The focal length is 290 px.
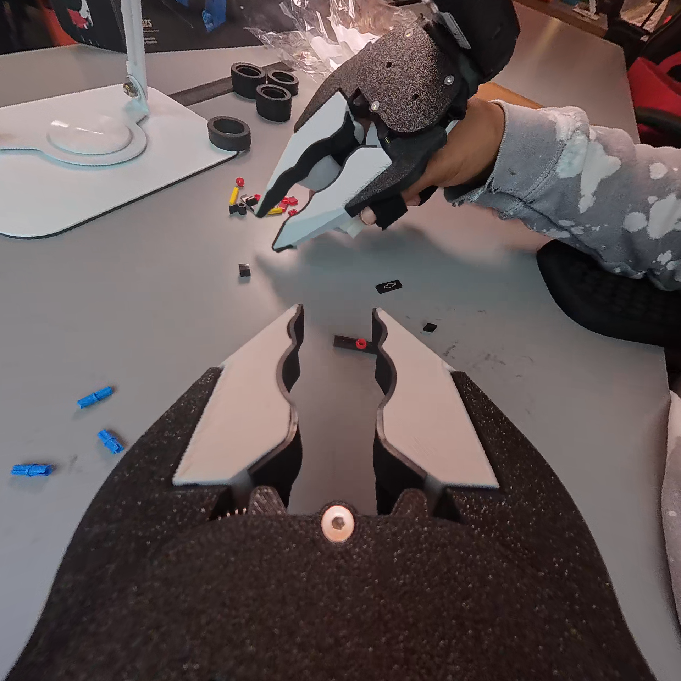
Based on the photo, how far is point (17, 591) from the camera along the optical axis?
0.121m

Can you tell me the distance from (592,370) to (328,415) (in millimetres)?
241

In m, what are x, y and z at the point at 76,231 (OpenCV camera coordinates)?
(-0.201, -0.083, 0.218)

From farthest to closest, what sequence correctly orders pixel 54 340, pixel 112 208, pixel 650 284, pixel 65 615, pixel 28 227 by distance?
pixel 650 284, pixel 112 208, pixel 28 227, pixel 54 340, pixel 65 615

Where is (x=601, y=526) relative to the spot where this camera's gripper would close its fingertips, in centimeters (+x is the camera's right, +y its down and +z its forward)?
(16.9, 13.4, 3.2)

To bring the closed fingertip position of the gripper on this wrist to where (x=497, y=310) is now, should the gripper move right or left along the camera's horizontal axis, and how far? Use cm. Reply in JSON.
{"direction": "right", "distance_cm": 14.7}

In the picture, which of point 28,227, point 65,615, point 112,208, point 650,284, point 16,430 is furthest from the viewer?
point 650,284

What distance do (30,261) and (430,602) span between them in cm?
29.1

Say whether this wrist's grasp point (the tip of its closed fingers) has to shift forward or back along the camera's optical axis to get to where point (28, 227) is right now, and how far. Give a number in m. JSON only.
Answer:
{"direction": "forward", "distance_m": 0.055}

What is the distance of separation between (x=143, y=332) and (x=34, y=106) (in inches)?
11.25

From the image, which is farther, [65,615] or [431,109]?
[431,109]

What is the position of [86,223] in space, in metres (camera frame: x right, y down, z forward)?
(-0.199, -0.092, 0.224)

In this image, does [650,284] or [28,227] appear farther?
[650,284]

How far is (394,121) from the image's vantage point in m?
0.176

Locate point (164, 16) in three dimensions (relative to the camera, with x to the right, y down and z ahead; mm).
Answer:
(-228, -420, 370)

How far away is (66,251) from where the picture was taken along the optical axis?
0.208 m

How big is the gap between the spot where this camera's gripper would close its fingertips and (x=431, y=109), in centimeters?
13.3

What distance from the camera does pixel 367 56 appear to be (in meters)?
0.183

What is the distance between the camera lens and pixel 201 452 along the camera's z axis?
0.068 m

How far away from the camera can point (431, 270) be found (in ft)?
0.913

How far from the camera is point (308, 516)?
0.054m

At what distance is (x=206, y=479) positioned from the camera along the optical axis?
63 millimetres

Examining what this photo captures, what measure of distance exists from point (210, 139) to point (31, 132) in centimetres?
14.8

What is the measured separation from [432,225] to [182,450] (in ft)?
1.059

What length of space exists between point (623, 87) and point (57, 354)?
1.229 metres

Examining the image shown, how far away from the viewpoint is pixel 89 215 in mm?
224

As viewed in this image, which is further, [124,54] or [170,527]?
[124,54]
